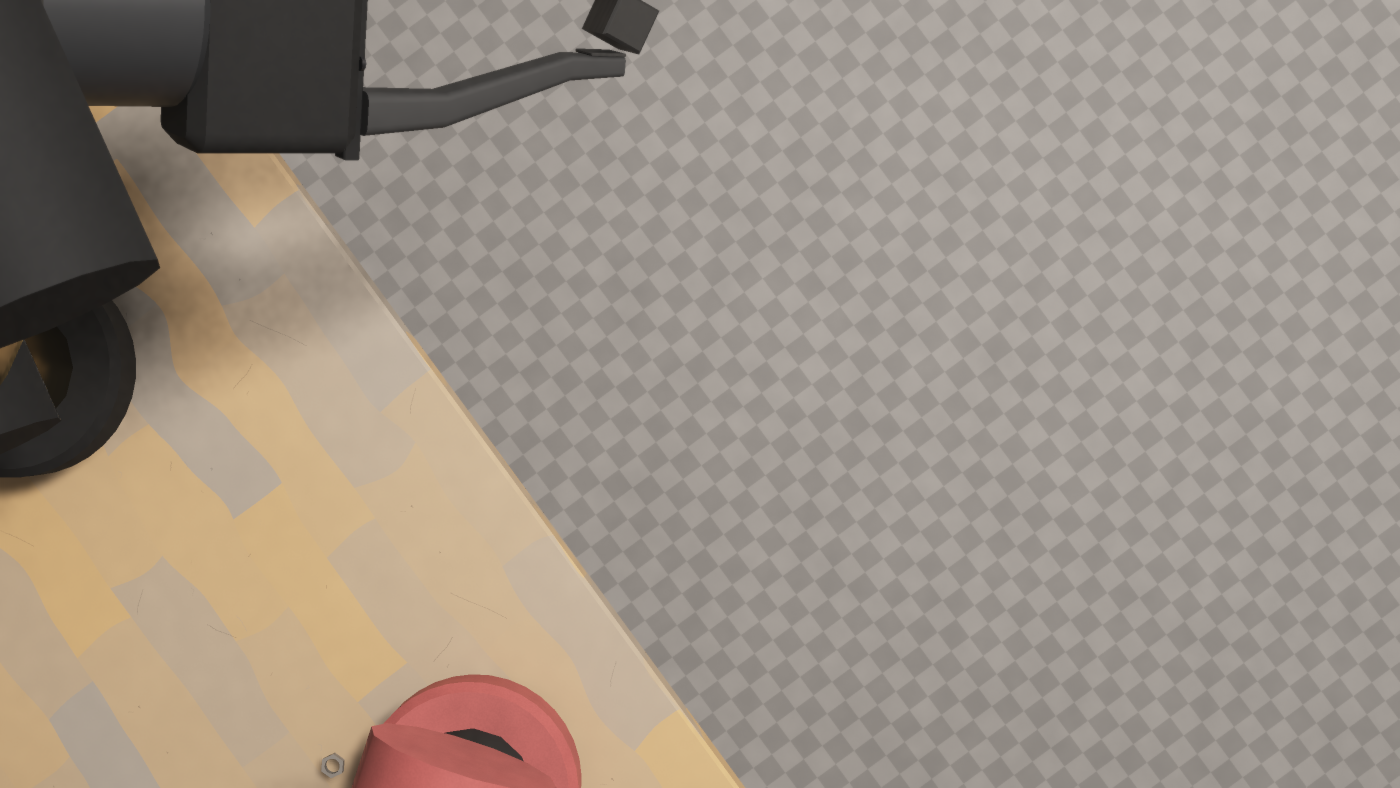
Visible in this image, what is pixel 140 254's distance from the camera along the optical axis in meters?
0.621

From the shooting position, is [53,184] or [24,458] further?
[24,458]

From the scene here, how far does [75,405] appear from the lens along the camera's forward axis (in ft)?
3.266

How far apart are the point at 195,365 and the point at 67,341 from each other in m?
0.061

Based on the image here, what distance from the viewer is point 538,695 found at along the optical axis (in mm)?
1026

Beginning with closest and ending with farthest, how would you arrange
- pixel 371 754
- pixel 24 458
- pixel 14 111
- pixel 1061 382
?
pixel 14 111, pixel 371 754, pixel 24 458, pixel 1061 382

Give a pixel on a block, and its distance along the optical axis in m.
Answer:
(621, 23), 0.816 m

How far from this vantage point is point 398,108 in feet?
2.553

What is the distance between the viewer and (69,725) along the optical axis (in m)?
1.030

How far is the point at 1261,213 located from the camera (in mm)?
1854

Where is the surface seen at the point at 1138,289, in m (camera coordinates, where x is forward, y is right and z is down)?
(1.854, 0.364, -0.087)

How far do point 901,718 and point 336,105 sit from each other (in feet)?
3.914

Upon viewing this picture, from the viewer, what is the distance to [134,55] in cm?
70.1

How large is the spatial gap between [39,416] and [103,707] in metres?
0.202

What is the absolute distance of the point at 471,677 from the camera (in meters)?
1.015

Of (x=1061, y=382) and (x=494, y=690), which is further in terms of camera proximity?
(x=1061, y=382)

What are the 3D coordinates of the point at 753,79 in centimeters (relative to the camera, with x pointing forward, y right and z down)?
(185.4, 4.4, -26.1)

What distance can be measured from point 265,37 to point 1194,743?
131.1 centimetres
